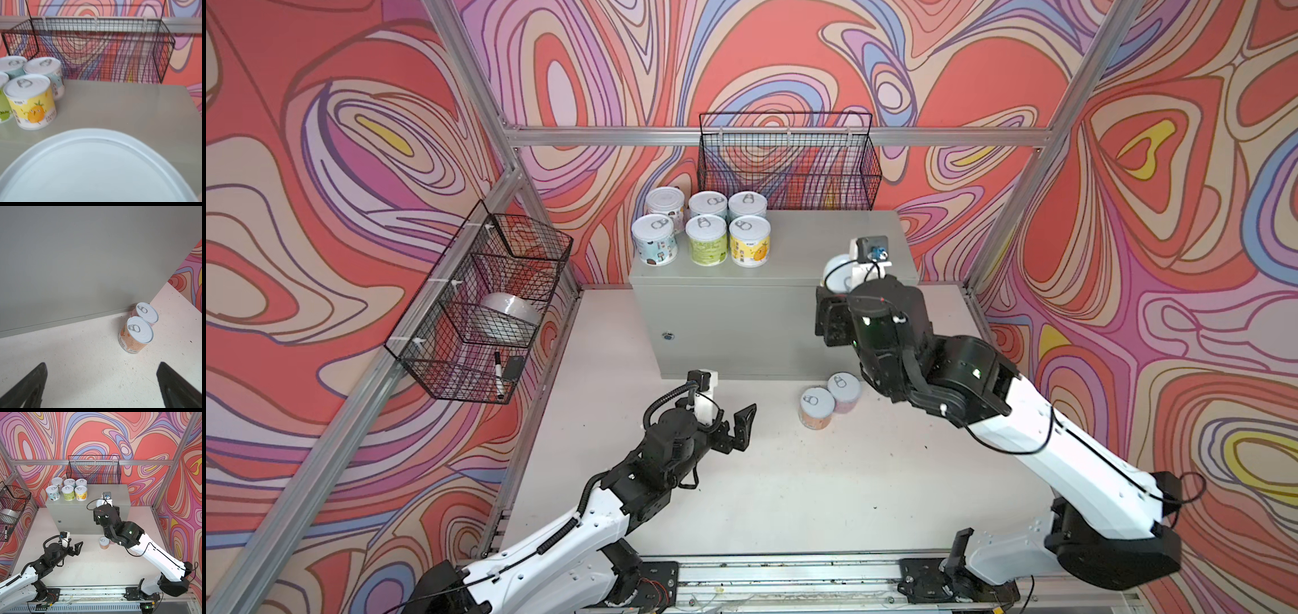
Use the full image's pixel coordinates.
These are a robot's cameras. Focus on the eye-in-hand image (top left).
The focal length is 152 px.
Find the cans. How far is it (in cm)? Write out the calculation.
Pixel: (29, 102)
Opposite edges: (22, 76), (44, 127)
Span in the image = sqrt((44 - 22)^2 + (127 - 76)^2) = 56 px
Actual span: about 9.7 cm
Distance from the camera = focal length * actual span / span in the image = 152 * 9.7 / 56 = 26.3 cm
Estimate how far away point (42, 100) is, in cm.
25.1
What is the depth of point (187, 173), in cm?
23.3
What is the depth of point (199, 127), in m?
0.263
